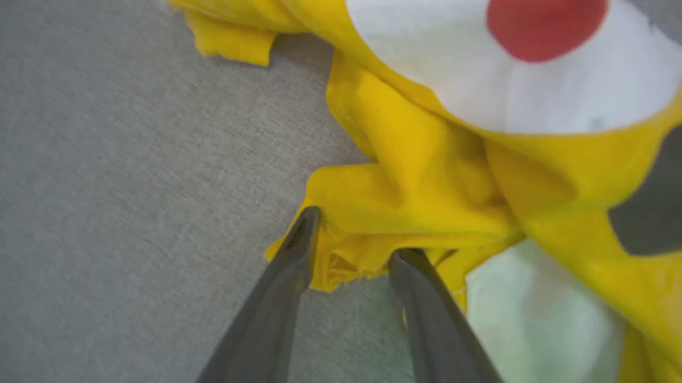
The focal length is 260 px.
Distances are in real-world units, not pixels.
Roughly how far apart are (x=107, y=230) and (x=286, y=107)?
9.2 cm

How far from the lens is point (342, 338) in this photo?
0.101 metres

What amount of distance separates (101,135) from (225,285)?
0.279 ft

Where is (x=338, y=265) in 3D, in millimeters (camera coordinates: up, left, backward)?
(-30, 1, -103)

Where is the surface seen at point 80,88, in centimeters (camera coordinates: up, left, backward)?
(4.6, 11.7, -11.3)

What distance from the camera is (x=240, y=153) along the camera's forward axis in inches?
4.23

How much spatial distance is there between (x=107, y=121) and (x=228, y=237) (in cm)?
7.5

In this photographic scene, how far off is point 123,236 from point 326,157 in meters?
0.091

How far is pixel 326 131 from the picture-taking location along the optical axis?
0.108m

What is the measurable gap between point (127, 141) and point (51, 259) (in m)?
0.062

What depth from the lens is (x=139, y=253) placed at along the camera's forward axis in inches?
4.19

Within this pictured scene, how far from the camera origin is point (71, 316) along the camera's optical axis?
107mm

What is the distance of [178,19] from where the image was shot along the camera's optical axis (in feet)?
0.376

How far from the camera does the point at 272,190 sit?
0.106 metres

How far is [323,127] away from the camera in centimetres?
10.8

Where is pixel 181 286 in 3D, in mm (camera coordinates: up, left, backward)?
(-39, 64, -105)

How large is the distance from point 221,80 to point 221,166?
0.037 meters

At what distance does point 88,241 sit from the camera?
0.353ft
